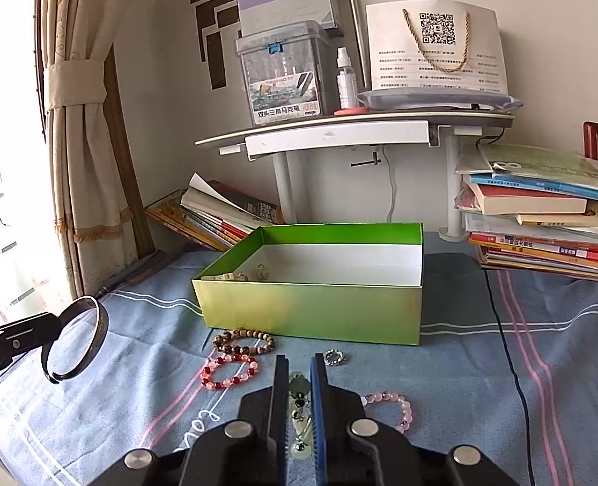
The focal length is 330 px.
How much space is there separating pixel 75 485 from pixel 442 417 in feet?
1.124

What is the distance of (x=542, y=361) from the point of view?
258 mm

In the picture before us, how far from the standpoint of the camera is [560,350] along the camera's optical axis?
257 millimetres

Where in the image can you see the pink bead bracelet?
[390,410]

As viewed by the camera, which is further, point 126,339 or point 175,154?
point 175,154

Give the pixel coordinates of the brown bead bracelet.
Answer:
(245, 343)

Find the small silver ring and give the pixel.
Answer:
(334, 357)

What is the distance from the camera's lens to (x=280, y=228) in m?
0.563

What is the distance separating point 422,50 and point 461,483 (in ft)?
1.911

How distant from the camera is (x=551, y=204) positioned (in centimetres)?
35.8

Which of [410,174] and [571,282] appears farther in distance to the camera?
[410,174]

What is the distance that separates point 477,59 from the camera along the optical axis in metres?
0.436

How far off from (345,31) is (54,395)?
799 millimetres

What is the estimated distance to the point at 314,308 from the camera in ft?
1.161

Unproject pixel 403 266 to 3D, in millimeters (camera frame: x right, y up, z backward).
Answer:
(161, -35, -490)

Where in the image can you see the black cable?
(510,362)

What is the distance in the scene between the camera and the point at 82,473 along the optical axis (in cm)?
20.1

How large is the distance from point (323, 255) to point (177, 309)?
0.819 feet

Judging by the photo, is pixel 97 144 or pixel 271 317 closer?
pixel 271 317

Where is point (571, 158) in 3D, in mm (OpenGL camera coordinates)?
(495, 174, -439)

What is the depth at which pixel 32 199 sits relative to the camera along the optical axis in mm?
532
